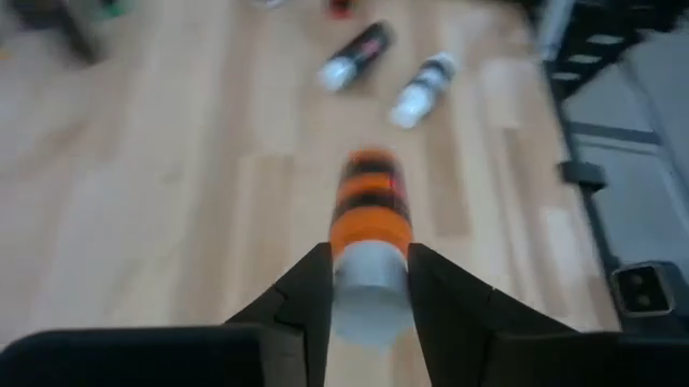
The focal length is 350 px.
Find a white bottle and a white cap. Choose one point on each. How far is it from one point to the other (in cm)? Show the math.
White bottle: pixel (420, 95), depth ≈ 35.7 cm
White cap: pixel (371, 307), depth ≈ 9.9 cm
Difference across the image ≈ 15.2 cm
Depth difference = 35.7 − 9.9 = 25.8 cm
Straight-line distance = √(difference across the image² + depth difference²) = √(15.2² + 25.8²) = 29.9 cm
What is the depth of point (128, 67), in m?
0.34
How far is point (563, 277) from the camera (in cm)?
34.1
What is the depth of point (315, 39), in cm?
40.2
